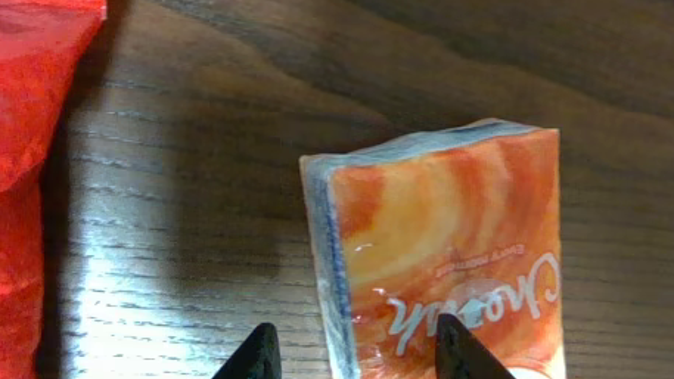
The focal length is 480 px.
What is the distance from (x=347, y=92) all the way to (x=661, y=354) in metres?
0.14

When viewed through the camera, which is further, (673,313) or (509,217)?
(673,313)

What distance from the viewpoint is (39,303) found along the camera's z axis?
91 mm

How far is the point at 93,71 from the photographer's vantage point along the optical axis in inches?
3.83

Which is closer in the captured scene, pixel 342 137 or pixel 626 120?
pixel 342 137

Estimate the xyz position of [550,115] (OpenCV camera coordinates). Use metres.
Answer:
(0.058, -0.020, 0.127)

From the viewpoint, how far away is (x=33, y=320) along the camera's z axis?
0.295ft

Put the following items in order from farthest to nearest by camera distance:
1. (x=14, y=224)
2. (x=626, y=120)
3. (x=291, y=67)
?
(x=626, y=120), (x=291, y=67), (x=14, y=224)

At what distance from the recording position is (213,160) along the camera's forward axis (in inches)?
4.19

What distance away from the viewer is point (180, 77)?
0.334 ft

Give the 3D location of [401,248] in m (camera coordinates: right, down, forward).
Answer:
(0.012, 0.011, 0.091)

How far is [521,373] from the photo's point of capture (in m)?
0.10

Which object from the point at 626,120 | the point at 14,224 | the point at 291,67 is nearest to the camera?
the point at 14,224

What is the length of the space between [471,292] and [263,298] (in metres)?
0.05

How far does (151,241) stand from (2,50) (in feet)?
0.15

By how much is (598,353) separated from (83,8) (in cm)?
16.3

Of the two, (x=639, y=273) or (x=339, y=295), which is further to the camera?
(x=639, y=273)

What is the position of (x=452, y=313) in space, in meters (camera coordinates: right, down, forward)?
(0.023, 0.025, 0.096)

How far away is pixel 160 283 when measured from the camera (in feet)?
0.35

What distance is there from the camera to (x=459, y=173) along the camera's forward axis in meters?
0.09

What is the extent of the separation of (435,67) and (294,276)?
6.1cm

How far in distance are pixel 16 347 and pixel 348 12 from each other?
0.09m

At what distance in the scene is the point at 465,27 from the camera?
0.12 metres
